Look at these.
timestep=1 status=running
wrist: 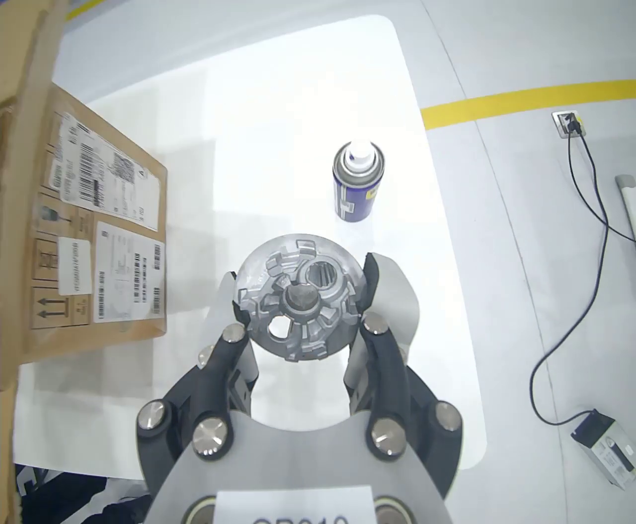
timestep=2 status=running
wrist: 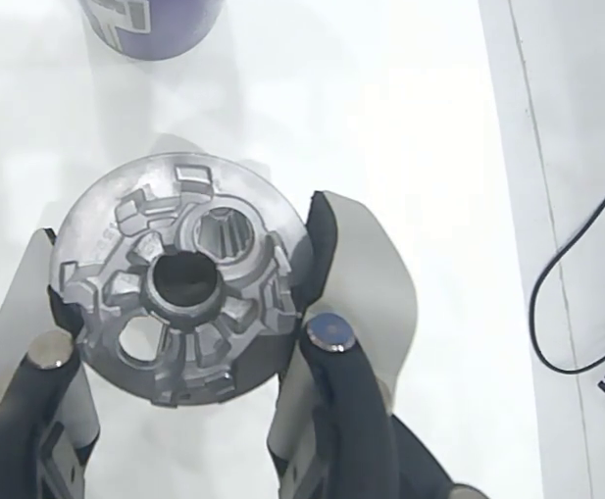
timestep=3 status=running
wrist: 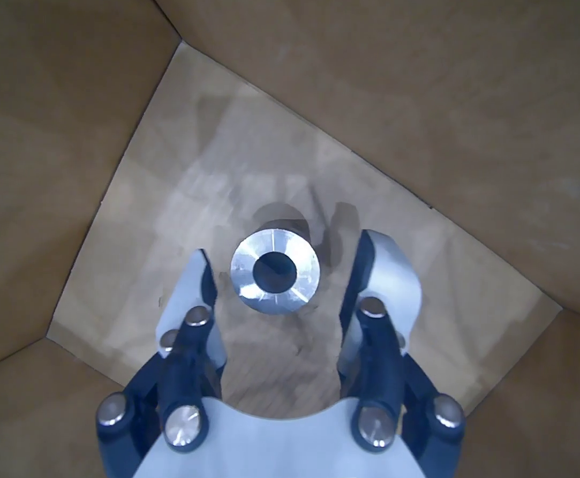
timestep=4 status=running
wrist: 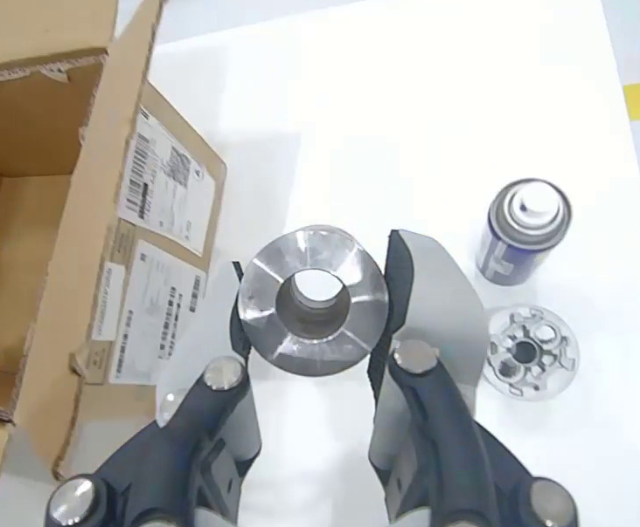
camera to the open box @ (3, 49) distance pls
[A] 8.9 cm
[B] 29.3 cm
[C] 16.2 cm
[B]
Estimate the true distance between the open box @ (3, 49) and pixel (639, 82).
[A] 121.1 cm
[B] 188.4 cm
[A]
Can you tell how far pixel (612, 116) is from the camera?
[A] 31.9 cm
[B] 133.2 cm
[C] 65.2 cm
[A]
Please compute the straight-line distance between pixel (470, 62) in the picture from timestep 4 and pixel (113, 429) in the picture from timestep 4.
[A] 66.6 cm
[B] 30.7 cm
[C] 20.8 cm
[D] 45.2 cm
[D]
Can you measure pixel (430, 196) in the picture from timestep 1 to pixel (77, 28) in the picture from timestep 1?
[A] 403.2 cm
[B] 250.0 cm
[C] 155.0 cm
[B]
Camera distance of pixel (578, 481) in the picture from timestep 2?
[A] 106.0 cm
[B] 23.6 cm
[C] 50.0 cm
[A]
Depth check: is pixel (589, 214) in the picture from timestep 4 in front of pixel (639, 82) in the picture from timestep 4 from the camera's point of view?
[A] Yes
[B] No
[A]
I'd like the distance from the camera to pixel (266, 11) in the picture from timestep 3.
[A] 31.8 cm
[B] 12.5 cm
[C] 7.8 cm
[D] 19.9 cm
[C]
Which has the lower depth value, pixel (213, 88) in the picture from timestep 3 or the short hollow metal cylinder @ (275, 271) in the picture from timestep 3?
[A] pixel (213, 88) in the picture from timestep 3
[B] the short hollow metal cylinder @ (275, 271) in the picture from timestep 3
[B]
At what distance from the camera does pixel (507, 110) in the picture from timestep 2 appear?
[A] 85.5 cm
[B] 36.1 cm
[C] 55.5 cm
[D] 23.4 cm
[A]
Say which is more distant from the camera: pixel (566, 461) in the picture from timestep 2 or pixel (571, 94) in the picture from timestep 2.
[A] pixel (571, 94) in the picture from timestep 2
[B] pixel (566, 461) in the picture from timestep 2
[B]
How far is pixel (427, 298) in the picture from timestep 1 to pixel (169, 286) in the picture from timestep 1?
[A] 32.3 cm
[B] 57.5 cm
[A]
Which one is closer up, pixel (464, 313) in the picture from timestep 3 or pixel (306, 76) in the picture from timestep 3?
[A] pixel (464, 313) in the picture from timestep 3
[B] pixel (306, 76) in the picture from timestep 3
[B]
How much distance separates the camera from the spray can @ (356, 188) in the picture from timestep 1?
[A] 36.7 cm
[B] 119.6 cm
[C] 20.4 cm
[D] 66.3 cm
[C]
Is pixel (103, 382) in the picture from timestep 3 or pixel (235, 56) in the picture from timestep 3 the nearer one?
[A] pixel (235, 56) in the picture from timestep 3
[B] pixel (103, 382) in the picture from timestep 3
[A]
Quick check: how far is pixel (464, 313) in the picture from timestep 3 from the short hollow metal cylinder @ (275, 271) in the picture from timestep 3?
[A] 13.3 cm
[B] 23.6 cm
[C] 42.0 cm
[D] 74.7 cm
[A]
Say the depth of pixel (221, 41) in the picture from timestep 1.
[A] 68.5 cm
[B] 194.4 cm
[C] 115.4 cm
[C]
